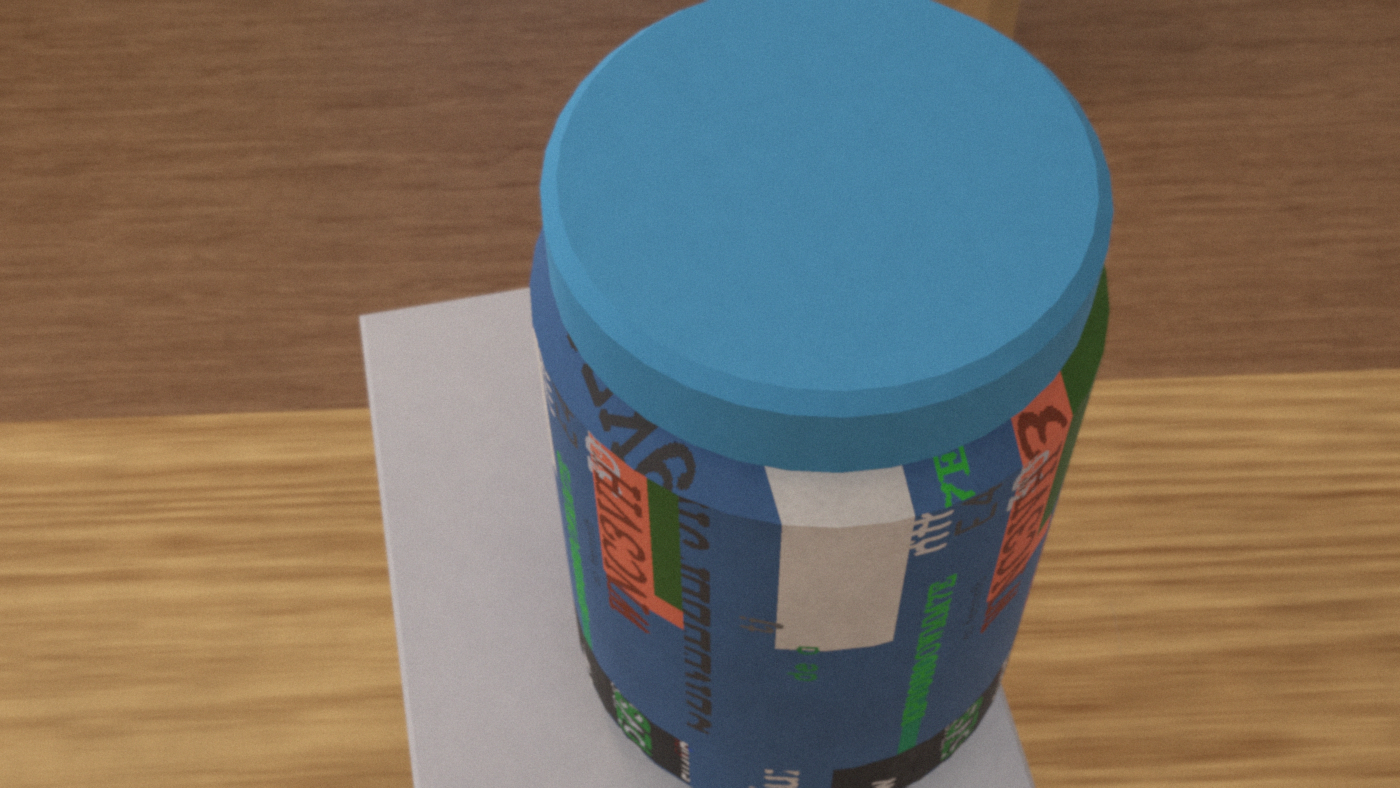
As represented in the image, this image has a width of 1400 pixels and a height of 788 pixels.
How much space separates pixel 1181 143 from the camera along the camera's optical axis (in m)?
1.726

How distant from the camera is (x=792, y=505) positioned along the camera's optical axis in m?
0.195

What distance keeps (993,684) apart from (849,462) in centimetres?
8.9

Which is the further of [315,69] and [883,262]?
[315,69]

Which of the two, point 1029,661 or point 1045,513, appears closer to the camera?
point 1045,513

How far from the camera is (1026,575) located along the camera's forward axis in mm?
237

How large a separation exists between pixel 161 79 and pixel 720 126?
1.707 m

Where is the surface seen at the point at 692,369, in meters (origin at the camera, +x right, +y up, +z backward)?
(-0.001, 0.003, -0.184)

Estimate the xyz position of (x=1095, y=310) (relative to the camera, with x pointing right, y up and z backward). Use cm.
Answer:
(4.8, 1.0, -21.0)

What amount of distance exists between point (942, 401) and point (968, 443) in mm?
15

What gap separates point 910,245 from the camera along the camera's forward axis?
0.632 ft

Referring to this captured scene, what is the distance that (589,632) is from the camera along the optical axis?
26.0cm

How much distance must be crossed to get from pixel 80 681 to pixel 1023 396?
0.494 metres

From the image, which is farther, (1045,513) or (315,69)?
(315,69)

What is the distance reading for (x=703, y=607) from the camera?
21.8cm

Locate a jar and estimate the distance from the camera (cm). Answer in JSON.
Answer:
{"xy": [813, 376], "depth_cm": 18.3}

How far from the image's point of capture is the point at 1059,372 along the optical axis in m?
0.203

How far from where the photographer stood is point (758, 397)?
183 mm
